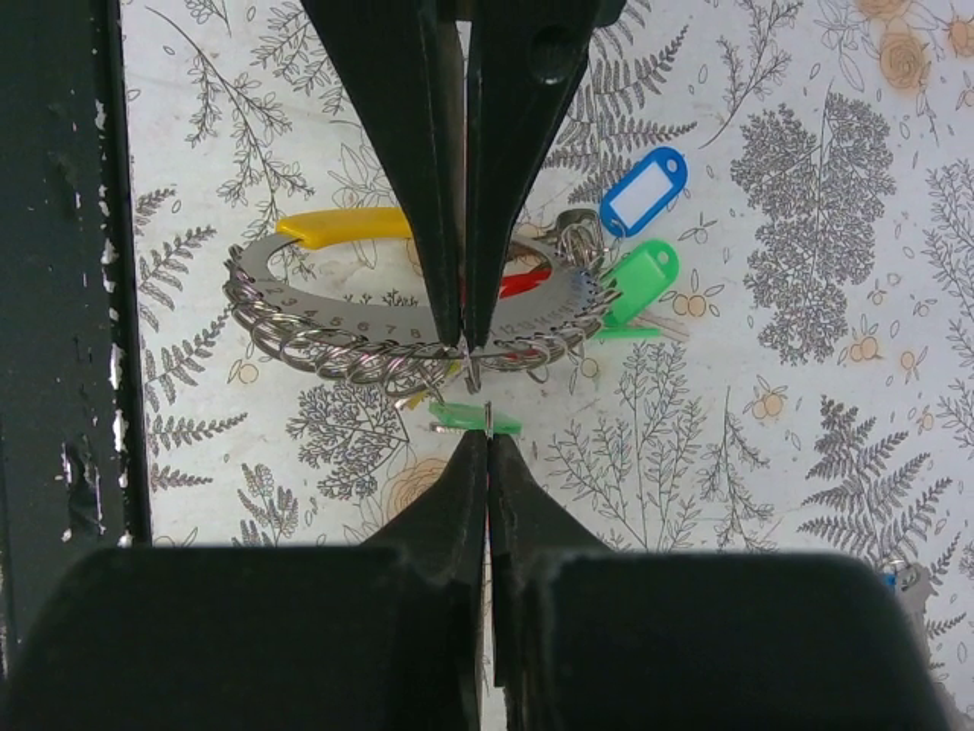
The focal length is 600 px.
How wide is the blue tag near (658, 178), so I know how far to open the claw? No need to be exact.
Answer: About 2 centimetres.
